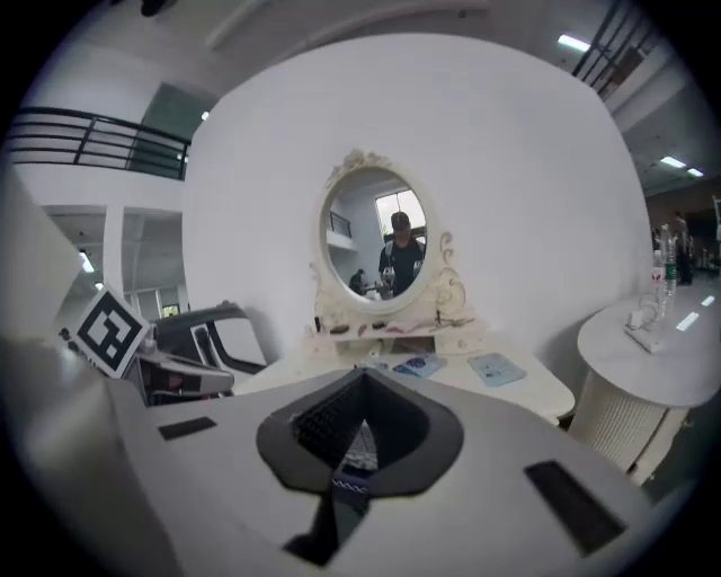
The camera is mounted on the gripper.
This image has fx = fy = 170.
Tell me the distance from the viewpoint to the spot at pixel (222, 317). Measure in m. Roughly is fine. Answer in JSON. -> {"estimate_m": 0.66}
In this image, is the spot at pixel (400, 141) over 1 metre away from the camera? Answer in JSON. -> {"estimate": false}
Which has the lower depth value, the spot at pixel (234, 259) or the spot at pixel (451, 354)? Answer in JSON. -> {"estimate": "spot at pixel (451, 354)"}
Need the closer of the spot at pixel (473, 319) and the spot at pixel (210, 238) to the camera. Answer in JSON. -> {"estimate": "spot at pixel (473, 319)"}
How far is the spot at pixel (439, 150) from where the picture was taken in m? Roughly is fine. Answer in JSON. -> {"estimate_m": 0.53}
